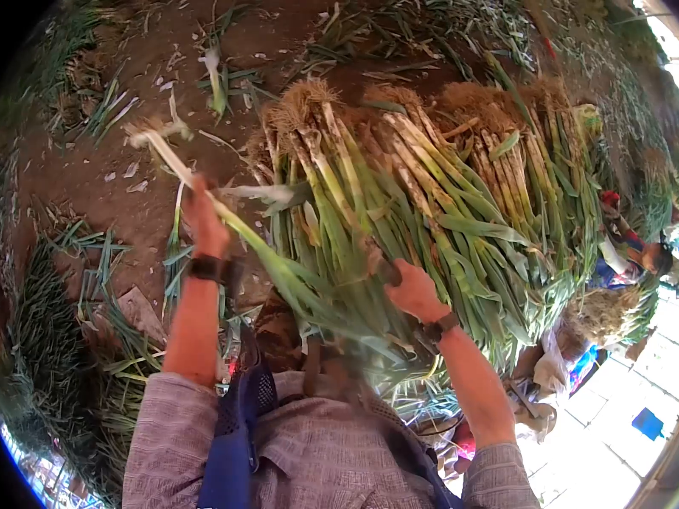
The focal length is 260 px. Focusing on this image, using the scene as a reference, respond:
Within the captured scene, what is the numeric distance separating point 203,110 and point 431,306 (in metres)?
1.258

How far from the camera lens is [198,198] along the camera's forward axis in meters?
0.372

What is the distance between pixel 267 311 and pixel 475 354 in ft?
2.109

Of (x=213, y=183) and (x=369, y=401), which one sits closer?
(x=369, y=401)

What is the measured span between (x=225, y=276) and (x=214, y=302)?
4.6 centimetres

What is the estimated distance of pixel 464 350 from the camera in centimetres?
36.1

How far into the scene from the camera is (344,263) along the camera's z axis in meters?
0.633

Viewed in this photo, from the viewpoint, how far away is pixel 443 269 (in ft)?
1.898

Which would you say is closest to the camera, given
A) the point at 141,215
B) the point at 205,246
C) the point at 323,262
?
the point at 205,246

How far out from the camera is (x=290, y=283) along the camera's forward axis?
0.534 m

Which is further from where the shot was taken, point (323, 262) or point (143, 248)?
point (143, 248)

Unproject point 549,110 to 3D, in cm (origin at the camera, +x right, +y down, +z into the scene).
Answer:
(81.4, -58.2, 65.5)

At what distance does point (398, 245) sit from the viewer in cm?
59.4

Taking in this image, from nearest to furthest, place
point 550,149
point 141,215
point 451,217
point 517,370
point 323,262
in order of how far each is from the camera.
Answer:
1. point 451,217
2. point 323,262
3. point 550,149
4. point 141,215
5. point 517,370

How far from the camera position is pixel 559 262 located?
660mm

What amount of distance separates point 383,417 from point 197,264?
350mm

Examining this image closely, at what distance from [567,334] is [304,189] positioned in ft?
8.006

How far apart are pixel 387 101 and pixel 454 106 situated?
0.261m

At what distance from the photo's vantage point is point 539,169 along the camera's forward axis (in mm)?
655

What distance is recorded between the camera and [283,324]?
710 millimetres

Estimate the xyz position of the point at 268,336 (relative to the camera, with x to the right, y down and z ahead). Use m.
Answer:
(-0.188, 0.214, 0.642)

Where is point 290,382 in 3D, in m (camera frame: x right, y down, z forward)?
(-0.102, 0.256, 0.475)

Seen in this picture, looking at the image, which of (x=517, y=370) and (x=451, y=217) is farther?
(x=517, y=370)
